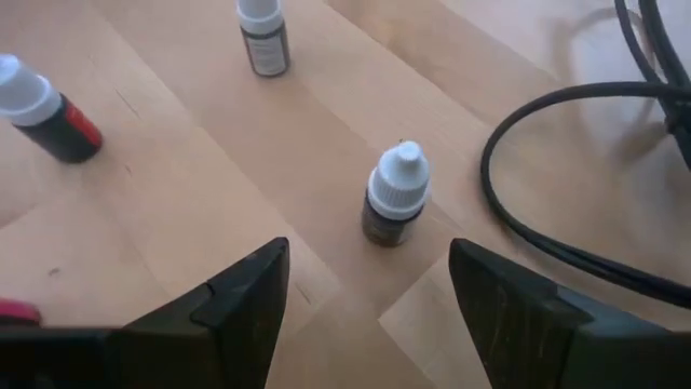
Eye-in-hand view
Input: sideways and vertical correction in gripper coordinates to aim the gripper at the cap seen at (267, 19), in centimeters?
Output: left: 4.2 centimeters, up: 7.2 centimeters
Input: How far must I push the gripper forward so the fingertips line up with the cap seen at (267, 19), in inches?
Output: 2.3 inches
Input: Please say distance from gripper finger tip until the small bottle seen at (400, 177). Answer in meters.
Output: 0.029 meters
